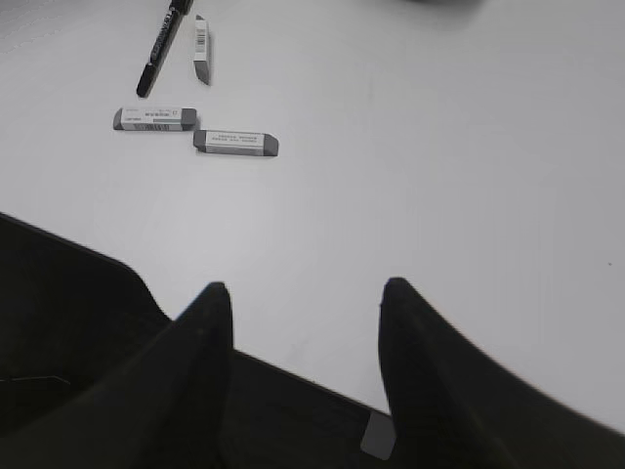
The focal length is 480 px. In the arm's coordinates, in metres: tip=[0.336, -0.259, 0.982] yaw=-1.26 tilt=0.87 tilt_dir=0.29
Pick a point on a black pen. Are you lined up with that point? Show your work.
Black pen: pixel (157, 59)
Spot straight below the gripper: (291, 430)
Gap right in the picture ≈ -0.114 m
Gap up in the picture ≈ 0.261 m
Picture right, in the arm's axes = (cos(yaw), sin(yaw)) = (cos(-1.26), sin(-1.26)) = (0.306, -0.952)
Picture up, in the arm's axes = (-sin(yaw), cos(yaw)) = (0.952, 0.306)
Move = gap right × picture right + gap up × picture up = -0.114 × (0.306, -0.952) + 0.261 × (0.952, 0.306) = (0.214, 0.188) m
Goal = tip + move = (0.336, -0.259) + (0.214, 0.188) = (0.550, -0.071) m
Distance to move = √(0.214² + 0.188²) = 0.285 m
Lined up (within 0.02 m)? 0.285 ≥ 0.02, so no
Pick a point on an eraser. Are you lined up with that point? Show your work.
Eraser: pixel (222, 142)
Spot straight below the gripper: (291, 430)
Gap right in the picture ≈ -0.056 m
Gap up in the picture ≈ 0.180 m
Picture right, in the arm's axes = (cos(yaw), sin(yaw)) = (cos(-1.26), sin(-1.26)) = (0.306, -0.952)
Picture up, in the arm's axes = (-sin(yaw), cos(yaw)) = (0.952, 0.306)
Move = gap right × picture right + gap up × picture up = -0.056 × (0.306, -0.952) + 0.180 × (0.952, 0.306) = (0.154, 0.108) m
Goal = tip + move = (0.336, -0.259) + (0.154, 0.108) = (0.490, -0.151) m
Distance to move = √(0.154² + 0.108²) = 0.188 m
Lined up (within 0.02 m)? 0.188 ≥ 0.02, so no
